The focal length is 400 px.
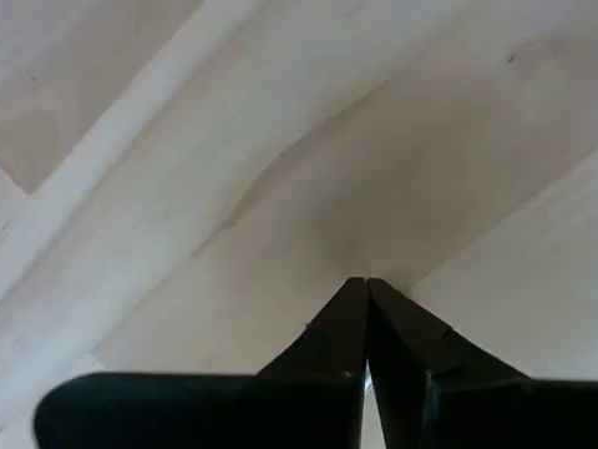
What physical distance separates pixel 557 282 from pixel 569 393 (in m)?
0.09

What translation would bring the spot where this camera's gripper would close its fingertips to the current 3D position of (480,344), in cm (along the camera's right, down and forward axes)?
(3.7, 1.4, 0.3)

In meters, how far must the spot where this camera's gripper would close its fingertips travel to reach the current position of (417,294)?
0.02

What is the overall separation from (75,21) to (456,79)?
0.10 m

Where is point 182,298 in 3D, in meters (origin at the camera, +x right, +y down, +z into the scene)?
(-0.035, 0.022, 0.123)

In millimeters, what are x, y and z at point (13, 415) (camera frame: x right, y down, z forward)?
(-100, 67, 143)

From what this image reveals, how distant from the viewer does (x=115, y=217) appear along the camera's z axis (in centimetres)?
12.0

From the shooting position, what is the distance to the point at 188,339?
12.5 centimetres

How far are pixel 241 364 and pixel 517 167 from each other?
3.80 inches

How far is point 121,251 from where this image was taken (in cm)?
12.2

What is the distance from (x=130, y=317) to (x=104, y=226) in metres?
0.03

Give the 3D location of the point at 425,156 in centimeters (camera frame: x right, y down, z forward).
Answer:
(3.3, -1.7, 10.3)

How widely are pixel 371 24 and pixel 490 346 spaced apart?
0.09 metres

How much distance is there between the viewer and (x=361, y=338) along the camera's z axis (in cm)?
7.2

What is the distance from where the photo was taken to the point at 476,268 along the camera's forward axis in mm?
107

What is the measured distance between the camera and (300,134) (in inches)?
4.18

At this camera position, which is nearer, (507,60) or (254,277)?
(507,60)

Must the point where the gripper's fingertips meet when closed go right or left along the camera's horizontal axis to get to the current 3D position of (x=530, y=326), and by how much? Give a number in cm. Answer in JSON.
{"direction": "right", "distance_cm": 4.9}

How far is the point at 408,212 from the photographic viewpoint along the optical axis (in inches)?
4.19

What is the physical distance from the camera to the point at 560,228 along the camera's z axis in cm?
10.1

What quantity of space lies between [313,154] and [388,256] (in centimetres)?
3.4

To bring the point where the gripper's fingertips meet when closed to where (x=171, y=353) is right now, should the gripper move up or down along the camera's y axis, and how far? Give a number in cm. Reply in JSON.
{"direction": "down", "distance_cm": 2.0}

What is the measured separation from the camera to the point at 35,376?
5.43 inches
